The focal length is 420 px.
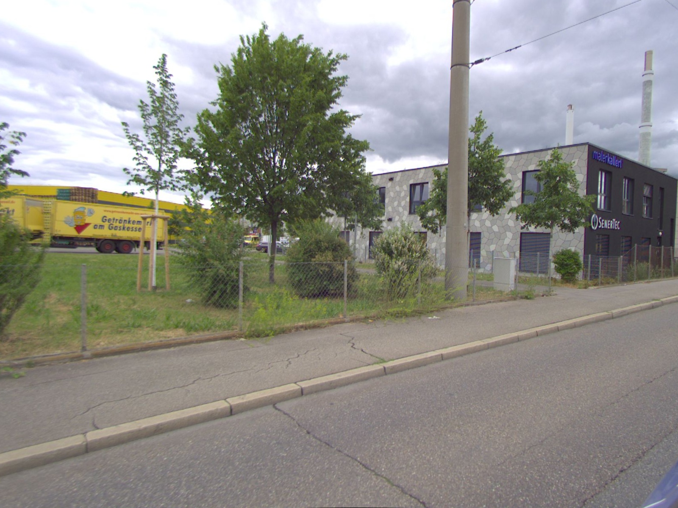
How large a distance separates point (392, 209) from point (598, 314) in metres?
27.9

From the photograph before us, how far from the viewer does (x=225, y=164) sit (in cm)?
1308

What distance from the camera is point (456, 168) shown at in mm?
10960

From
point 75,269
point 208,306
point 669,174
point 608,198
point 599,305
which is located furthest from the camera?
point 669,174

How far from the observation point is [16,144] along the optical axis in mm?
10910

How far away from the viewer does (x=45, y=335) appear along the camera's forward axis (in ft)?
21.0

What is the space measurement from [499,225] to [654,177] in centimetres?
1324

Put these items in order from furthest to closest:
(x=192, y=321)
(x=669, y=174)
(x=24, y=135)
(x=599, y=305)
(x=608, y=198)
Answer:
(x=669, y=174)
(x=608, y=198)
(x=24, y=135)
(x=599, y=305)
(x=192, y=321)

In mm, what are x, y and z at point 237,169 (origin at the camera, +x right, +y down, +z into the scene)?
(-3410, -2731, 14229)

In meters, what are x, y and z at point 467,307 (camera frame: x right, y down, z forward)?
(2.92, 1.16, 9.47)

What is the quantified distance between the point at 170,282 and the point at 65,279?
290 cm

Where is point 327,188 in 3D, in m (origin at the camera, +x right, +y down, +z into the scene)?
(-0.39, -2.19, 14.56)

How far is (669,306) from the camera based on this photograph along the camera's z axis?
1141 cm

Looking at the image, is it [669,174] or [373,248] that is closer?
[373,248]

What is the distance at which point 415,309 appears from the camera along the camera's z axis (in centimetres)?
803

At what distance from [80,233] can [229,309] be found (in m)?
30.5

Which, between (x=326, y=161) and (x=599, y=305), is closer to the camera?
(x=599, y=305)

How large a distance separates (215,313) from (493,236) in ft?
78.4

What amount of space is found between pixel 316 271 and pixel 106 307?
15.1 feet

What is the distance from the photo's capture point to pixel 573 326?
26.5 ft

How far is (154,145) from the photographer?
10.4 m

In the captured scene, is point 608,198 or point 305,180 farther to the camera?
point 608,198

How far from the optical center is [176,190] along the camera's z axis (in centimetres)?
1042
